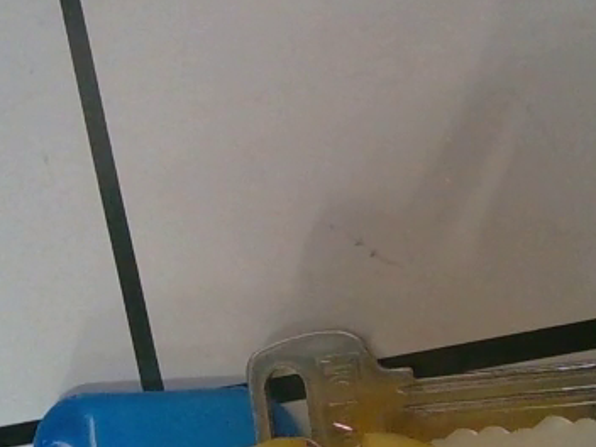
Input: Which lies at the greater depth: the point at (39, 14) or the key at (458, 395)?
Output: the point at (39, 14)
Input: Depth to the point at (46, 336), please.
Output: 11.8 centimetres
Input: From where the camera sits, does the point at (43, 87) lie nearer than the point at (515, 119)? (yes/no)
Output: no
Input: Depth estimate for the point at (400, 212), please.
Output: 9.7 centimetres
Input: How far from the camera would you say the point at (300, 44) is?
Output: 10.2 centimetres
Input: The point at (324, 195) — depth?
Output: 10.1 centimetres
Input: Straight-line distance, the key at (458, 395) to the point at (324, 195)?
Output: 3.5 centimetres
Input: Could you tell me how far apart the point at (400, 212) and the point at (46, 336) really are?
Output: 6.6 centimetres
